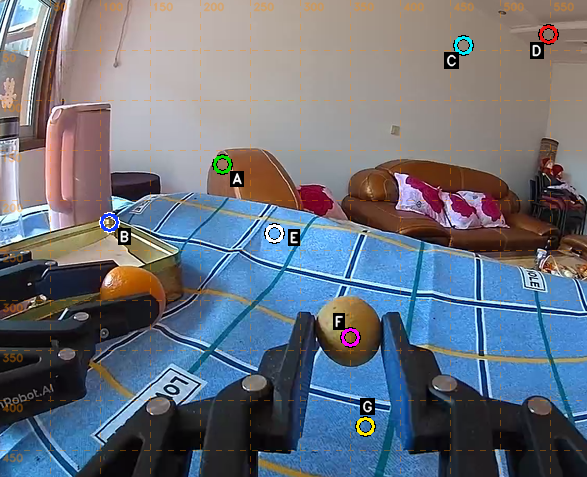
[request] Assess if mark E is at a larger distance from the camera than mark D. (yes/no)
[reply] No.
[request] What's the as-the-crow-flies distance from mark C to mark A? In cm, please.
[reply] 292.5
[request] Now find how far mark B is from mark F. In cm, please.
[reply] 44.9
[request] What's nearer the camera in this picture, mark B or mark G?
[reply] mark G
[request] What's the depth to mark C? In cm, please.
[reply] 263.4
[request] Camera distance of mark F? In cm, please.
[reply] 10.6
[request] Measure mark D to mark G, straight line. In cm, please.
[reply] 440.6
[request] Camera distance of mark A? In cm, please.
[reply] 163.3
